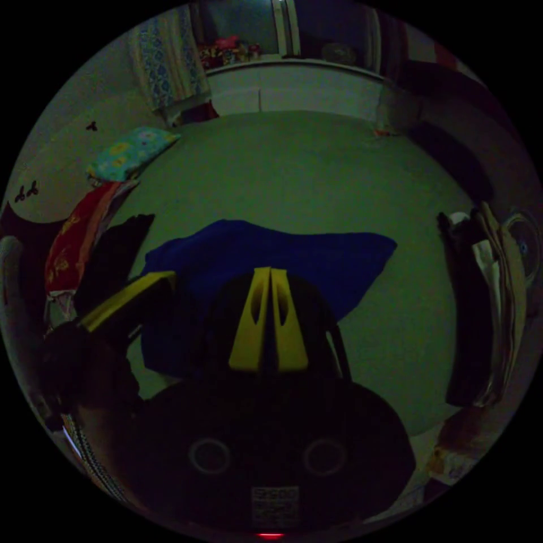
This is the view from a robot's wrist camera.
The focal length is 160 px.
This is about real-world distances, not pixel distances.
- line length the point at (x=331, y=210) to the point at (x=344, y=208): 3.2 centimetres
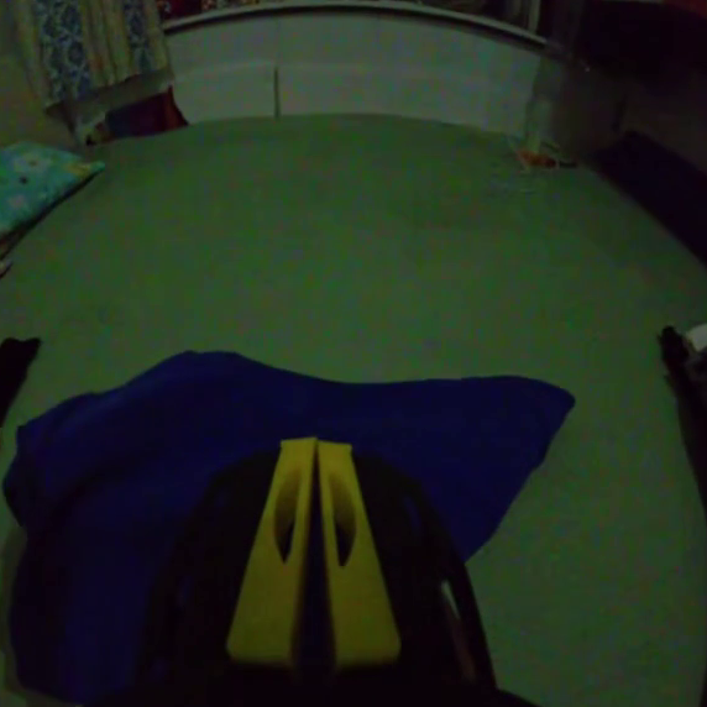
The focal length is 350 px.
- line length the point at (x=497, y=281) to the point at (x=588, y=464): 22.9 centimetres
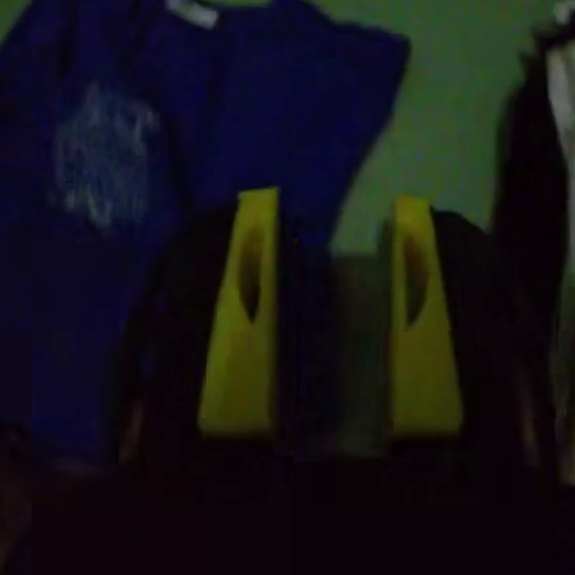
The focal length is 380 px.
- line length the point at (x=53, y=89) to the point at (x=346, y=126): 27.7 centimetres
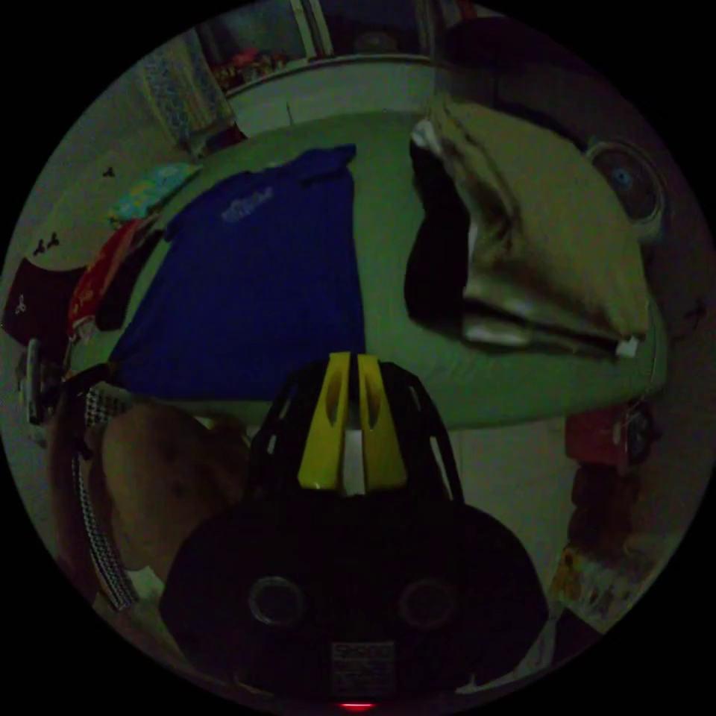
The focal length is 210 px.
- line length the point at (x=487, y=385) to the point at (x=400, y=309): 13.2 centimetres
